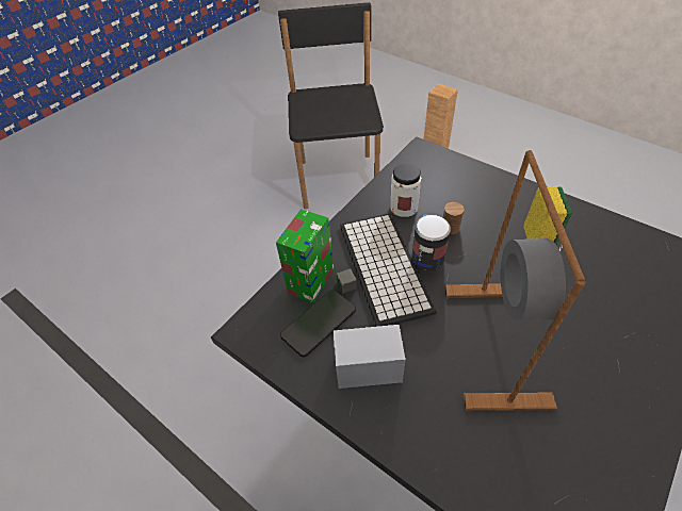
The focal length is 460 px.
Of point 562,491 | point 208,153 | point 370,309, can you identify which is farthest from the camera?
point 208,153

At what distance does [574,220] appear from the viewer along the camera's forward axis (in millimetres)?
1113

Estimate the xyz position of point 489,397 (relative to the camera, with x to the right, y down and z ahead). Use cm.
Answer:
(26.9, 25.8, 83.3)

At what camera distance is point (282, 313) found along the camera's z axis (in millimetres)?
984

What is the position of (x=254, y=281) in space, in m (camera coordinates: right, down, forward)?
(-0.409, 0.123, 2.162)

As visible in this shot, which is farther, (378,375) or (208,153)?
(208,153)

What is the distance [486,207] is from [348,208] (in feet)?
1.136

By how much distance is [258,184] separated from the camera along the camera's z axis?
2.599m

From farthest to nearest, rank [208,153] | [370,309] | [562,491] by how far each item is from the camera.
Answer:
[208,153], [370,309], [562,491]

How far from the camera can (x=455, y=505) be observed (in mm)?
736

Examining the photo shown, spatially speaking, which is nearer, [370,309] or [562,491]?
[562,491]

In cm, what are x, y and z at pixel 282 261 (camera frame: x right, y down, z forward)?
(-11.7, 1.2, 92.4)

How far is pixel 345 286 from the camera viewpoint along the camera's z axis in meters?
0.993

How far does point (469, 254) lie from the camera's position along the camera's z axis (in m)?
1.061

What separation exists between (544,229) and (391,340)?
1.053 ft

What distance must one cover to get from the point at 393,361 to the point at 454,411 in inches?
6.03

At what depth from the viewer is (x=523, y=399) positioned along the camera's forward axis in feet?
2.715

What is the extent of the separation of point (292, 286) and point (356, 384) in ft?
0.825

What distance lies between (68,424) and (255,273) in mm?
953

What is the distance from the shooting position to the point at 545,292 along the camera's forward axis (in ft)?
1.948

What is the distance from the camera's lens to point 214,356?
1.923m

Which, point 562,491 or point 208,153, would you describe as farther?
point 208,153

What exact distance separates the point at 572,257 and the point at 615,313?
1.584 ft
